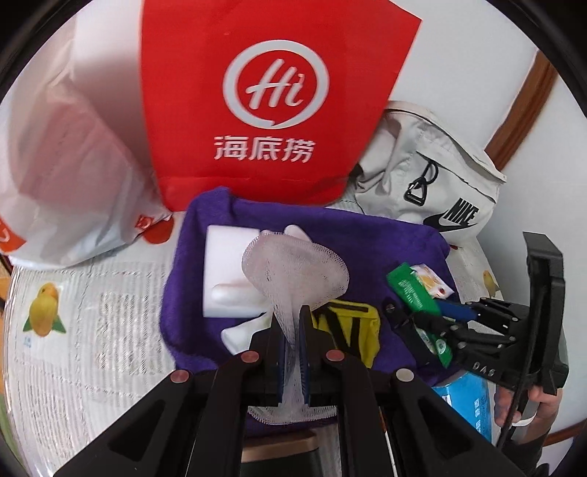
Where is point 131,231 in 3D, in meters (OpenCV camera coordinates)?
(-0.172, -0.026, 0.201)

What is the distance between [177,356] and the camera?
0.136 m

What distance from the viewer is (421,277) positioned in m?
0.256

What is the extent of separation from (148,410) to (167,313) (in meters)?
0.121

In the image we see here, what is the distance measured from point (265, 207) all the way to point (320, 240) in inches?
3.02

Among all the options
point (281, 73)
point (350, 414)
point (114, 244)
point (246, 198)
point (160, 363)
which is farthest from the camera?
point (246, 198)

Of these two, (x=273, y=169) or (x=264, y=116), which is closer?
(x=264, y=116)

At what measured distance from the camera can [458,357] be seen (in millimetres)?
126

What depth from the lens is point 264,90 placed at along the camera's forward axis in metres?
0.145

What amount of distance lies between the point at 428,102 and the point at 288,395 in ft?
1.533

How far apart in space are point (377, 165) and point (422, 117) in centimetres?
9.1

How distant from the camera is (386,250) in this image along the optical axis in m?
0.284

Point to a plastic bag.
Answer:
(73, 165)

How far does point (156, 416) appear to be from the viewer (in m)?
0.045

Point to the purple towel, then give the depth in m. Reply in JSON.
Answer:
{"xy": [385, 239], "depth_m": 0.284}

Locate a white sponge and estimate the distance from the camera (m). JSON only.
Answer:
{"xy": [224, 272], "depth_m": 0.177}

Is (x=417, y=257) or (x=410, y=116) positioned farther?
(x=417, y=257)

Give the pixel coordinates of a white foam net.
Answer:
(294, 268)

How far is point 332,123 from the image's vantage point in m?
0.185

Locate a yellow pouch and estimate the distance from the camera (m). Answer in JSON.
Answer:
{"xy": [352, 327], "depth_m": 0.190}

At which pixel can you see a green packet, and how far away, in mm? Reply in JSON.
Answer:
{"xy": [412, 290], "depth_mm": 218}

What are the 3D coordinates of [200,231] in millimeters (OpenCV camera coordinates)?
(-86, -23, 206)

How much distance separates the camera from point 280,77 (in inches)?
5.36
